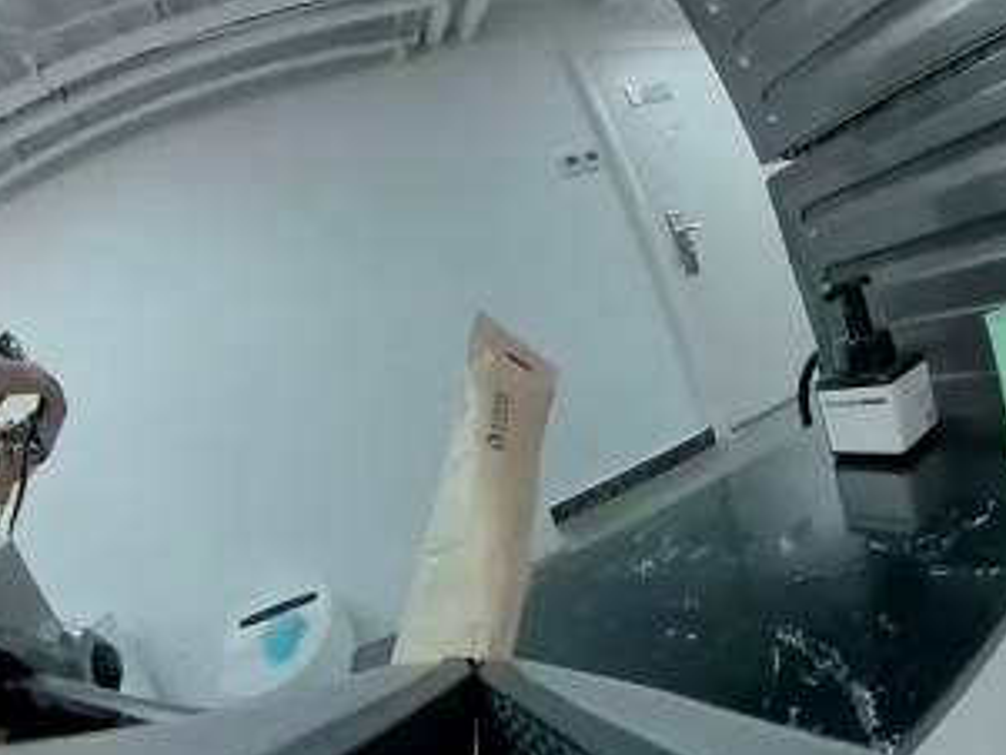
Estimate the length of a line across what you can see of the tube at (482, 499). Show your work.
Real size ~ 3.2 cm
Opposite edges: (439, 488), (533, 512)
Size in pixels = sqrt((533 - 439)**2 + (512 - 488)**2) = 97 px
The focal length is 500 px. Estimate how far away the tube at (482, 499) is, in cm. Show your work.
Depth = focal length * real size / size in pixels = 500 * 3.2 / 97 = 16.5 cm
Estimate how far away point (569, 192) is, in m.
2.133
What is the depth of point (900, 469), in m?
0.296
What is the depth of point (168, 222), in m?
1.756
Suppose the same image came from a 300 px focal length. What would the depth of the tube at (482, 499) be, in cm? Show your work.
Depth = focal length * real size / size in pixels = 300 * 3.2 / 97 = 9.9 cm
